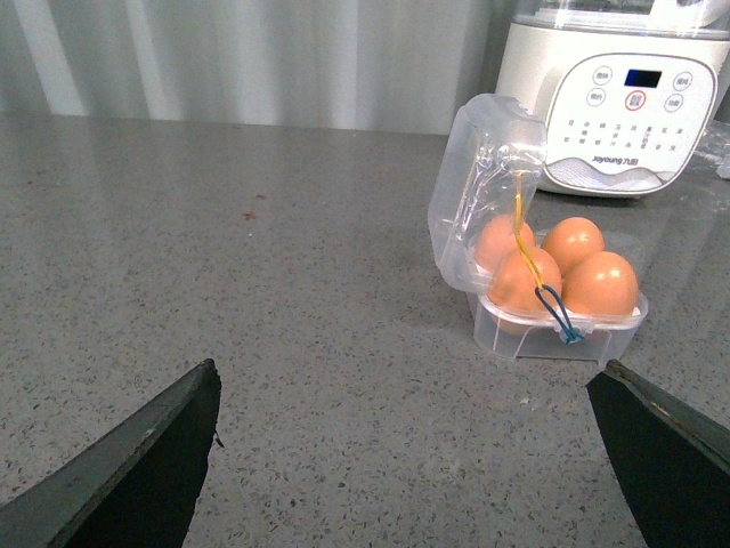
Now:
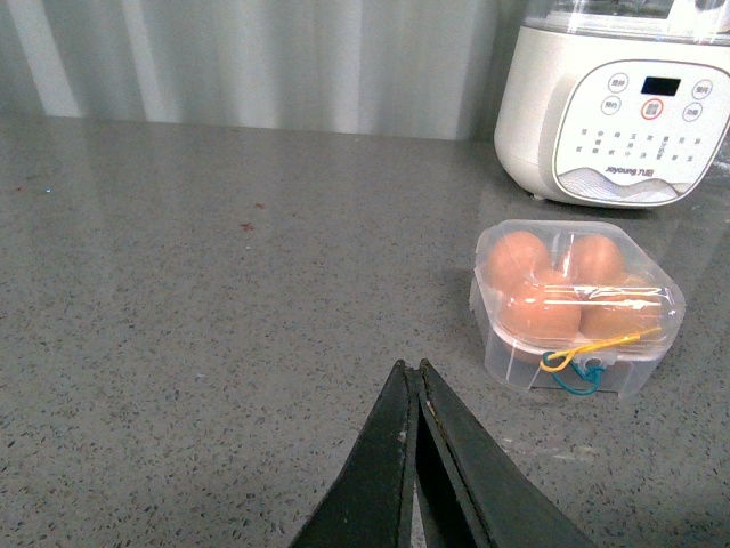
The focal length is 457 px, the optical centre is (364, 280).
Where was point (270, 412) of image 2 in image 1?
[274, 379]
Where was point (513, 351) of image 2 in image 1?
[499, 321]
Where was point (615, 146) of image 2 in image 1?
[601, 137]
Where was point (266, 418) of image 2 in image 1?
[270, 384]
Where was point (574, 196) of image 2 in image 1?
[563, 186]
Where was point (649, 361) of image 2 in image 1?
[626, 329]
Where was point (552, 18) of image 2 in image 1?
[540, 15]
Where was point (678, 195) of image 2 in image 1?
[662, 184]
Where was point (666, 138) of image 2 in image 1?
[650, 128]
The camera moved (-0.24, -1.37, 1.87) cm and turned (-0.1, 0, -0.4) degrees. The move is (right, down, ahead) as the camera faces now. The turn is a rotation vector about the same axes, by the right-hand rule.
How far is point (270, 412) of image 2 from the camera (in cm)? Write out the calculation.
Match in image 1: (274, 379)
Lens distortion: small
With the camera's turn undone = (274, 379) rotated by (0.1, 0, 0.4) degrees = (273, 378)
Shift in y = 378 − 412 = -34 px
Pixels from centre = 378 − 280 = 98 px
Depth = (focal length × move down − pixels from centre × move ahead) / shift = (457 × (-1.37) − 98 × 1.87) / (-34) = (-626.09 − 183.26) / (-34) = -809.35 / (-34) = 23.8 cm
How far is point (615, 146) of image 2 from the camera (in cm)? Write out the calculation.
Match in image 1: (601, 137)
Lens distortion: small
With the camera's turn undone = (601, 137) rotated by (0.1, 0, 0.4) degrees = (602, 138)
Shift in x = 602 − 615 = -13 px
Pixels from centre = 602 − 364 = 238 px
Depth = (focal length × move right − pixels from centre × move ahead) / shift = (457 × (-0.24) − 238 × 1.87) / (-13) = (-109.68 − 445.06) / (-13) = -554.74 / (-13) = 42.7 cm
